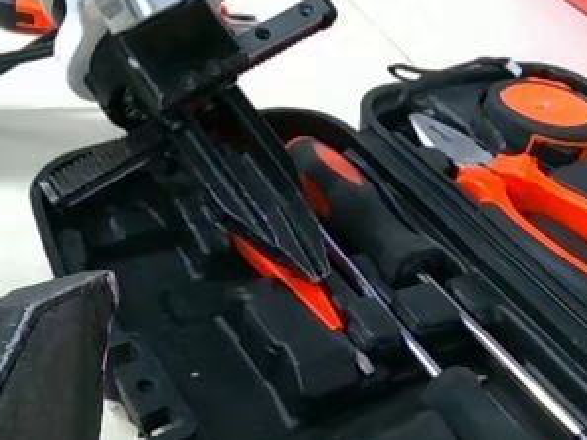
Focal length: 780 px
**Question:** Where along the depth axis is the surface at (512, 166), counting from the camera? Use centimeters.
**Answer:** 32.2 centimeters.

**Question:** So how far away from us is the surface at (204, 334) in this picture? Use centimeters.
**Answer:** 25.1 centimeters.

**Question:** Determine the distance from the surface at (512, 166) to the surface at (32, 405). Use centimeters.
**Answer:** 27.9 centimeters.

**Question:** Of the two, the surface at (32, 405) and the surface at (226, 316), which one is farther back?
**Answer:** The surface at (226, 316).

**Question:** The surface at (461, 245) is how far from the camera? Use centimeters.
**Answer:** 27.1 centimeters.

